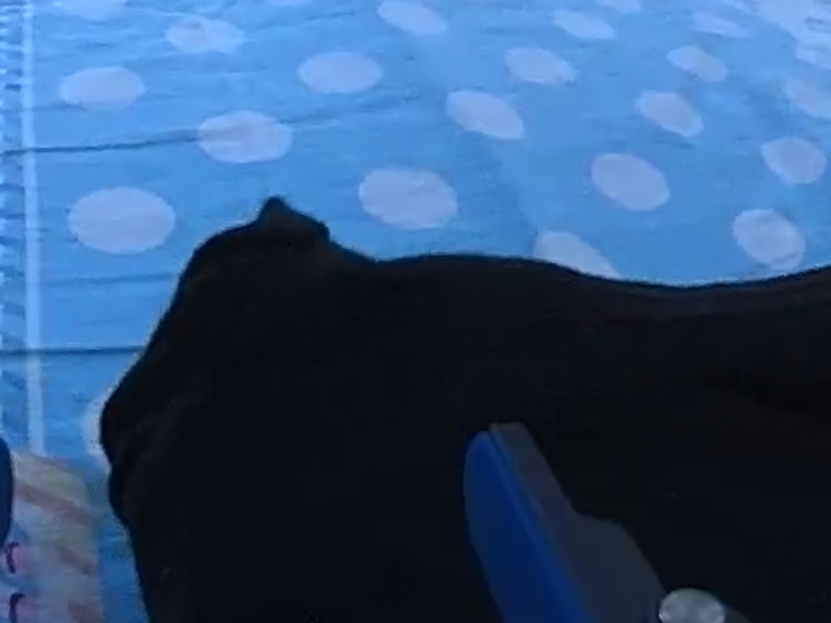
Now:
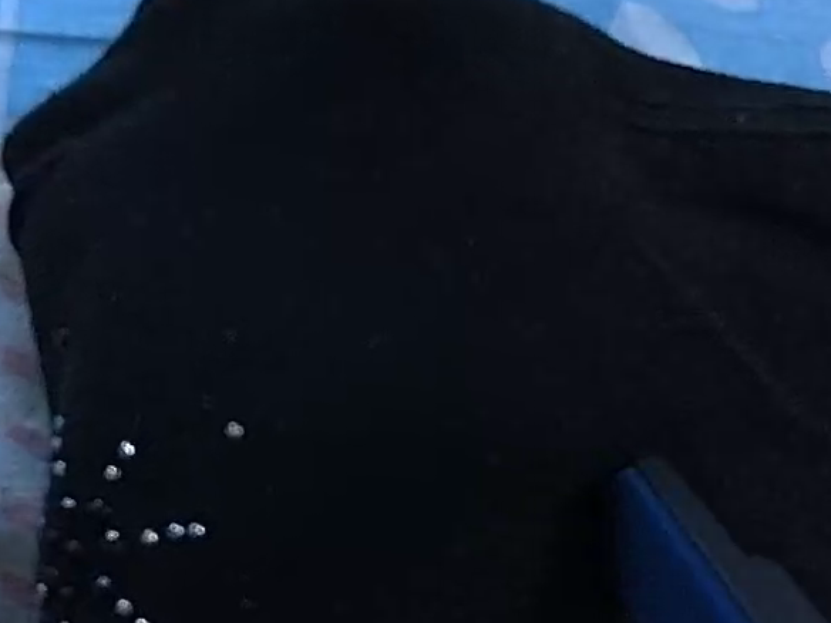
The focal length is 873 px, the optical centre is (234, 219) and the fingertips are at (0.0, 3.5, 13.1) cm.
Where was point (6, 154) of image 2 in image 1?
[99, 435]
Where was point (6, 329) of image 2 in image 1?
[68, 588]
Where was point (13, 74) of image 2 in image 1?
[46, 387]
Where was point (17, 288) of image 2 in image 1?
[79, 553]
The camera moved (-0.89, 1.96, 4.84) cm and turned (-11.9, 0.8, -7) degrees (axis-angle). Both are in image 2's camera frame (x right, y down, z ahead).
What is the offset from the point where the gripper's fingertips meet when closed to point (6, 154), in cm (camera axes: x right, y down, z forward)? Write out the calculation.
Match in image 1: (99, 435)
Lens distortion: too large to triangulate
Depth ≈ 13.6 cm
Right of the camera = (x - centre x) × depth / focal length = (6 - 234) × 13.6 / 873 = -3.6 cm
Down from the camera = (y - centre y) × depth / focal length = (154 - 219) × 13.6 / 873 = -1.0 cm
Offset = (right, down, depth) - fingertips = (-3.6, -1.0, 13.6) - (0.0, 3.5, 13.1) = (-3.6, -4.5, 0.5) cm
Between the fingers? no
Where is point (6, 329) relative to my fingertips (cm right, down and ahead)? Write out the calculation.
Match in image 1: (68, 588)
Lens distortion: too large to triangulate
Depth ≈ 13.6 cm
Right of the camera ≈ -3.7 cm
Down from the camera ≈ 1.8 cm
Offset = (right, down, depth) - fingertips = (-3.7, 1.8, 13.6) - (0.0, 3.5, 13.1) = (-3.7, -1.7, 0.5) cm
Between the fingers? maybe
